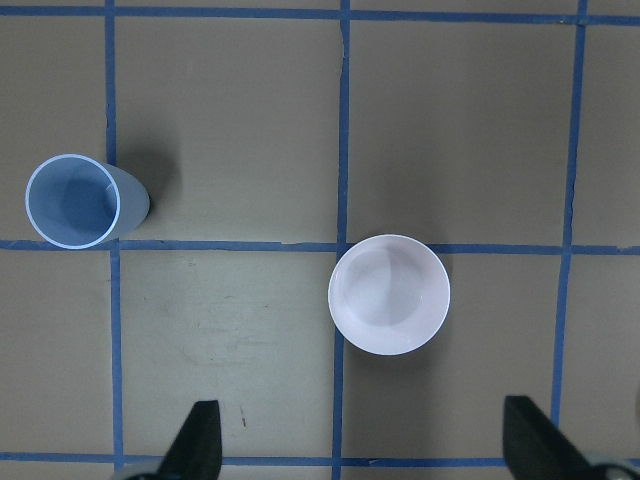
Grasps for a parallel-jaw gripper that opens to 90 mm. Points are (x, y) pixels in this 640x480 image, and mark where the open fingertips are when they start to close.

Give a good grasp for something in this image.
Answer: [[391, 316], [401, 356]]

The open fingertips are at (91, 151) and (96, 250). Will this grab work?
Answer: Yes

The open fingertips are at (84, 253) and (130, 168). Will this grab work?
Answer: Yes

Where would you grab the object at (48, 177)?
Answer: [[84, 151], [90, 250]]

